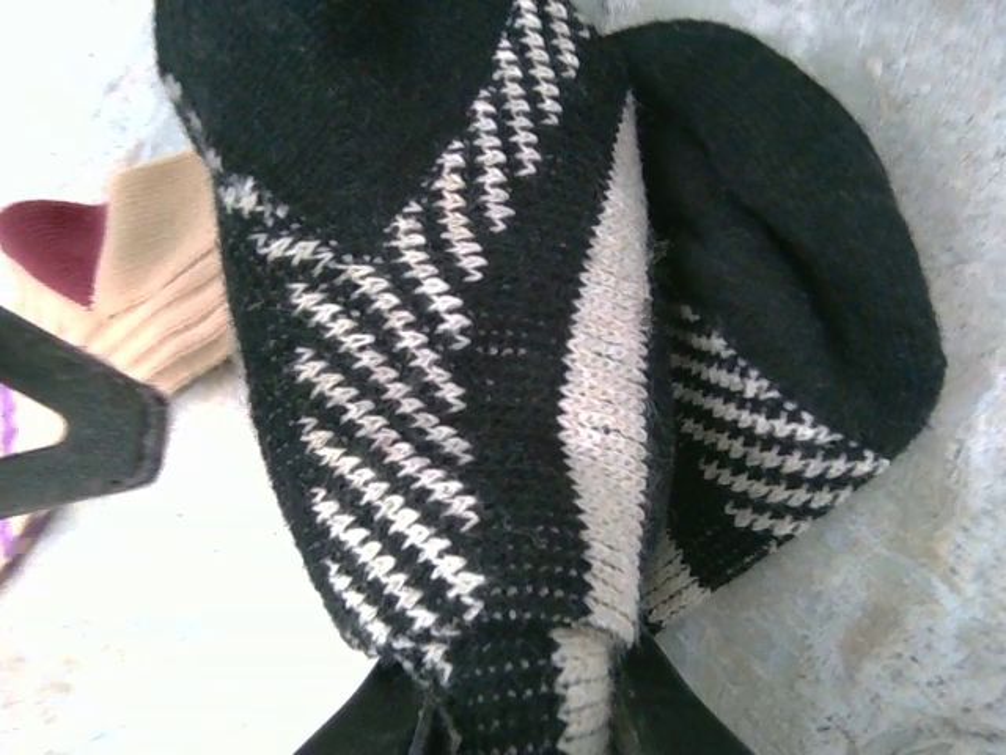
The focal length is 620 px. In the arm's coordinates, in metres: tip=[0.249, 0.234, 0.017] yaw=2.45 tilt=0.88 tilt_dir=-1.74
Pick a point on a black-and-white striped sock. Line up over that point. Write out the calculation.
Black-and-white striped sock: at (519, 362)
Spot straight below the gripper: (522, 603)
Error right in the picture ≈ 0.018 m
Error up in the picture ≈ 0.028 m
Picture right, in the arm's axes = (cos(yaw), sin(yaw)) = (cos(2.45), sin(2.45)) = (-0.770, 0.638)
Picture up, in the arm's axes = (-sin(yaw), cos(yaw)) = (-0.638, -0.770)
Move = error right · picture right + error up · picture up = 0.018 · (-0.770, 0.638) + 0.028 · (-0.638, -0.770) = (-0.032, -0.010) m
Goal = tip + move = (0.249, 0.234) + (-0.032, -0.010) = (0.217, 0.224) m
Length of the move = √((-0.032)² + (-0.010)²) = 0.034 m
Lined up already (within 0.02 m)? 0.034 ≥ 0.02, so no
